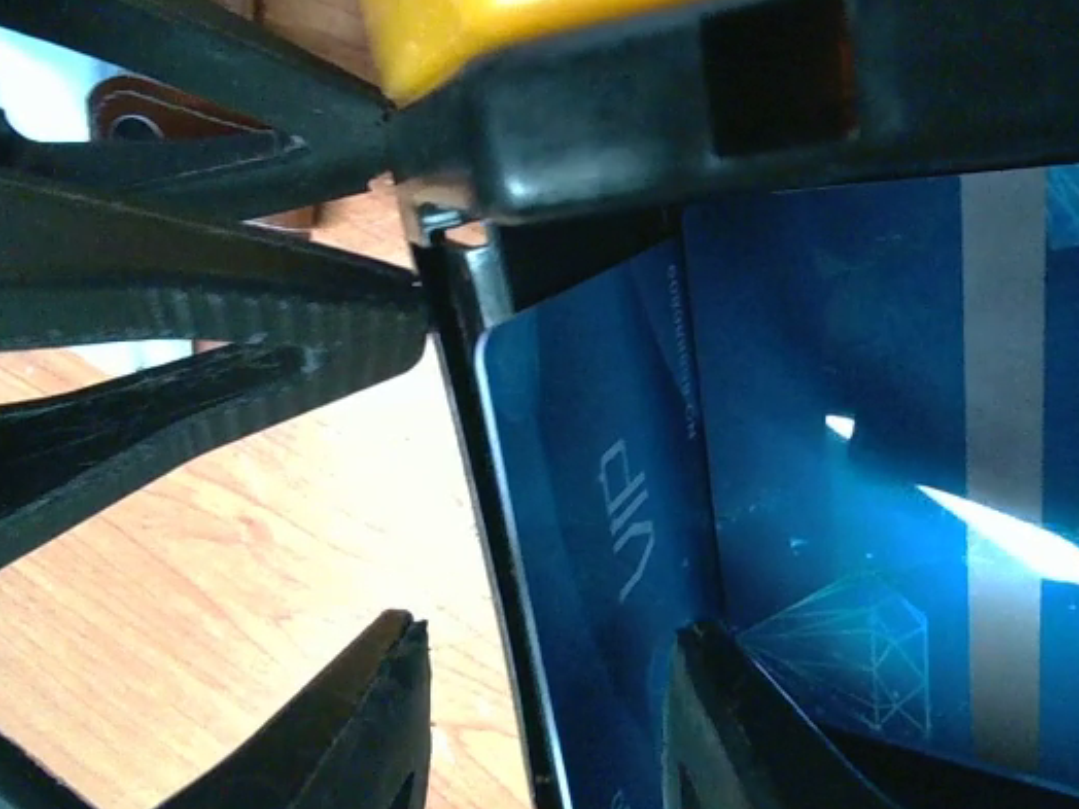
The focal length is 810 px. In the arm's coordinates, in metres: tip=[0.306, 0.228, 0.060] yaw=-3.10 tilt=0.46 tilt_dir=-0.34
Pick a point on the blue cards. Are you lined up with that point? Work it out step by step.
Blue cards: pixel (876, 455)
Spot straight below the gripper: (564, 635)
Error right in the image ≈ 0.032 m
Error up in the image ≈ 0.016 m
Image right, in the arm's axes = (cos(yaw), sin(yaw)) = (cos(-3.10), sin(-3.10)) = (-0.999, -0.042)
Image up, in the arm's axes = (-sin(yaw), cos(yaw)) = (0.042, -0.999)
Move = error right * image right + error up * image up = 0.032 * (-0.999, -0.042) + 0.016 * (0.042, -0.999) = (-0.031, -0.017) m
Target = tip + move = (0.306, 0.228) + (-0.031, -0.017) = (0.275, 0.211) m
Length of the move = sqrt((-0.031)^2 + (-0.017)^2) = 0.035 m
Lined up (within 0.02 m)? 0.035 >= 0.02, so no
